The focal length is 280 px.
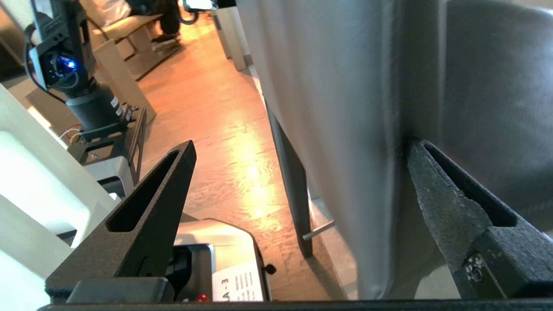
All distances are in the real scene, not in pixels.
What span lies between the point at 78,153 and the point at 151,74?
217.8 centimetres

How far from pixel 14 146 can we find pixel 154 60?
267.5 centimetres

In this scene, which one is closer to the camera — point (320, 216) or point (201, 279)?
point (201, 279)

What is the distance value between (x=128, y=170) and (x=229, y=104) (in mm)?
1163

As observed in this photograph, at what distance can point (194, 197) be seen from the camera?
1122 mm

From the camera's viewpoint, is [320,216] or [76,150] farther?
[320,216]

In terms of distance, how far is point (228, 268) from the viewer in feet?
1.892

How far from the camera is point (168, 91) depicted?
2028 mm

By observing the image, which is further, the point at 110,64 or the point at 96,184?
the point at 110,64

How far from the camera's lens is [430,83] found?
11.1 centimetres

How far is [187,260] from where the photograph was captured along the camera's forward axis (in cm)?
64.4

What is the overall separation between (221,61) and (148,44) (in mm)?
1131

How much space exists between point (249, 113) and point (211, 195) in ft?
1.822

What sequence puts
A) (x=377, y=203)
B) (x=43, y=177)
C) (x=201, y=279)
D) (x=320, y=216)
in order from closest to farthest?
(x=377, y=203) < (x=43, y=177) < (x=201, y=279) < (x=320, y=216)

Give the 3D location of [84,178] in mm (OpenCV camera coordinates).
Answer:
(-264, 28, 375)

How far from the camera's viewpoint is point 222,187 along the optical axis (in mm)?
1113

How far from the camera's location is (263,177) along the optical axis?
109.4 cm

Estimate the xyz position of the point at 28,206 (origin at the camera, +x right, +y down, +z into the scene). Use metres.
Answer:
(-0.321, 0.063, 0.353)

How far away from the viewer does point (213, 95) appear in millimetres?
1764

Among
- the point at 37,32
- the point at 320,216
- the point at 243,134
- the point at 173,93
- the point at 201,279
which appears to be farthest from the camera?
the point at 173,93

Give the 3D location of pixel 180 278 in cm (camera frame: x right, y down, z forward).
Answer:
(-22.0, 27.1, 62.0)

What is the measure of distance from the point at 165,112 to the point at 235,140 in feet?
2.378

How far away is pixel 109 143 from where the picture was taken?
0.567m
